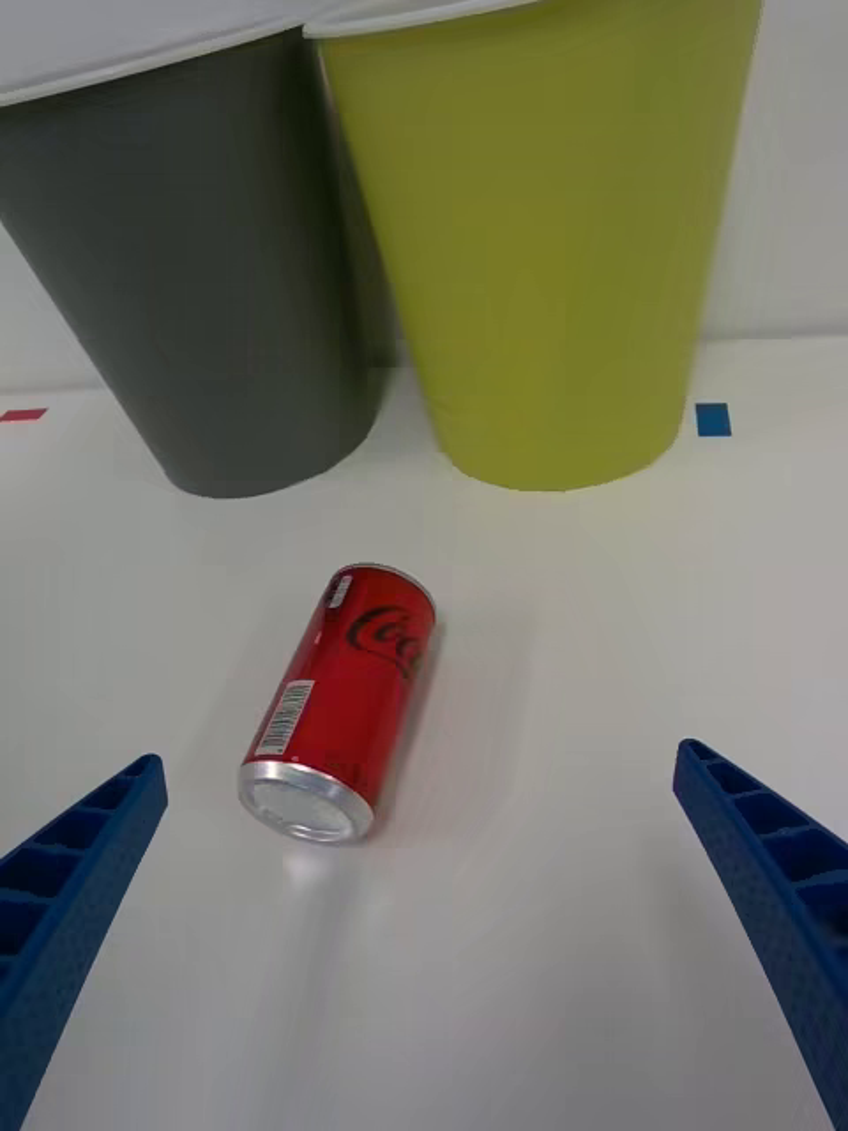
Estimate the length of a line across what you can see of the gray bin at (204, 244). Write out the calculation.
Real size ~ 22.8 cm
Edges: (140, 74), (254, 494)
Apparent size = sqrt((254 - 140)**2 + (494 - 74)**2) = 435 px
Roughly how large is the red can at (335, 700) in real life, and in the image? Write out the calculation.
Real size ~ 11.4 cm
Edges: (293, 835), (378, 565)
Apparent size = sqrt((378 - 293)**2 + (835 - 565)**2) = 283 px
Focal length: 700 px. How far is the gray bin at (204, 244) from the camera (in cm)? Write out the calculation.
Depth = focal length * real size / apparent size = 700 * 22.8 / 435 = 36.7 cm
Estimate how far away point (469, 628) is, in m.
0.34
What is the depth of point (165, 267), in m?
0.34
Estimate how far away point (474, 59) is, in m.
0.25
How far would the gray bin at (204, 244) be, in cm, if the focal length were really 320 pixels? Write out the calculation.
Depth = focal length * real size / apparent size = 320 * 22.8 / 435 = 16.8 cm
